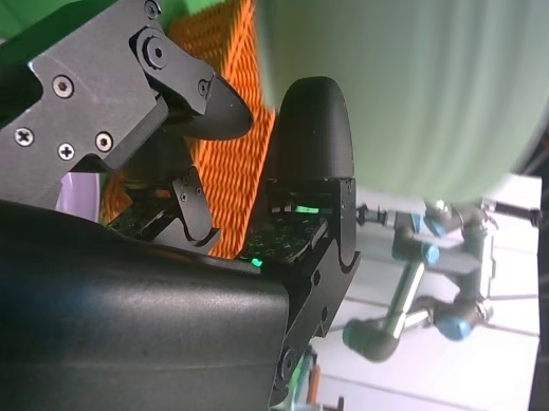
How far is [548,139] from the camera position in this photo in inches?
164.59

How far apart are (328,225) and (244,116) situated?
0.044 metres

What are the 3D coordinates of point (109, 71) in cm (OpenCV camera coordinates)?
(-3.4, -2.8, 8.5)

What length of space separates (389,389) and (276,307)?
2.035m

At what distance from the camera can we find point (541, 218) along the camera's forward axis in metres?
0.856

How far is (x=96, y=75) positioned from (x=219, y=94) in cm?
4.0

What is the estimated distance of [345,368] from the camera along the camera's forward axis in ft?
6.305

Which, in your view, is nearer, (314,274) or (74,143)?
(74,143)

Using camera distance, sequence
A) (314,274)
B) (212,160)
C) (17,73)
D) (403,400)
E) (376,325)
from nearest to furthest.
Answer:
(17,73)
(314,274)
(212,160)
(376,325)
(403,400)

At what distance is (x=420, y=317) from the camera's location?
163.1 cm

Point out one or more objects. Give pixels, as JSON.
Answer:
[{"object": "bowl", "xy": [426, 57]}]

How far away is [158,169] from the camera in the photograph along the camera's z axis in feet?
0.454

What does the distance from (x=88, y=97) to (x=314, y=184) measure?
0.215ft

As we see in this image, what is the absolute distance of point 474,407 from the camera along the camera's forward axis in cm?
179.8

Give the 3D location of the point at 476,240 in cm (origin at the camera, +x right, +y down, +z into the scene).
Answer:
(83.4, 14.4, 166.2)

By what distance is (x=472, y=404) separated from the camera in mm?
1802

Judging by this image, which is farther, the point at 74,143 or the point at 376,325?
the point at 376,325

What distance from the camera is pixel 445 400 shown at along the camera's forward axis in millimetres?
1823
